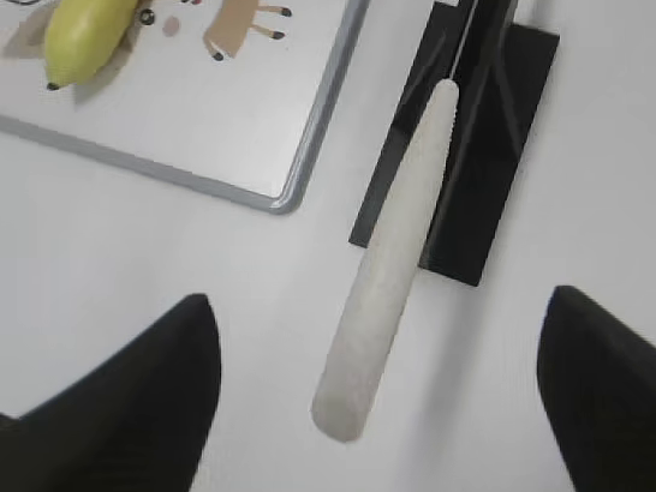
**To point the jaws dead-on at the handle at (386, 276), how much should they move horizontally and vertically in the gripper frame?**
Shift 0.3 cm right and 2.6 cm down.

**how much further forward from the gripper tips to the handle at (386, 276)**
Still 7.0 cm.

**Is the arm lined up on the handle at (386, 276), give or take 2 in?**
Yes.

